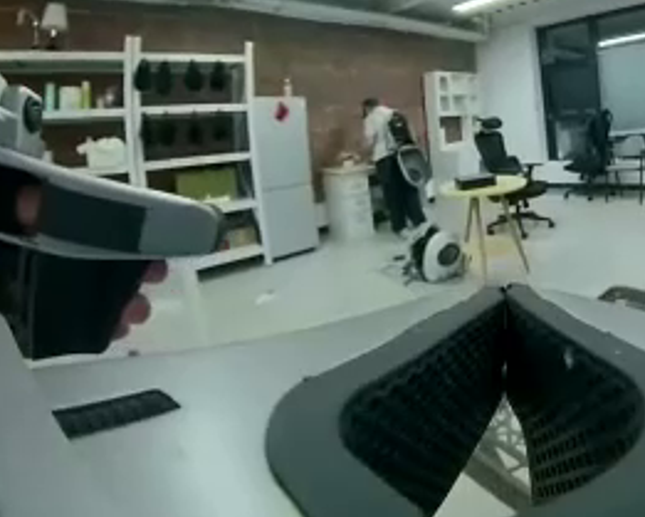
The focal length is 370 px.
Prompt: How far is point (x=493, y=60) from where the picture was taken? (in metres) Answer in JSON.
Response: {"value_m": 4.83}

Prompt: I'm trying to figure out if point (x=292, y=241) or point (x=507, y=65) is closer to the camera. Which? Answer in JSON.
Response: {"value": "point (x=292, y=241)"}

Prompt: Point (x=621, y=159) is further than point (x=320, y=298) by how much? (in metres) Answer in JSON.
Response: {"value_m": 0.53}

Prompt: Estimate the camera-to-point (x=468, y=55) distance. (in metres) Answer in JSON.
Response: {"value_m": 5.03}

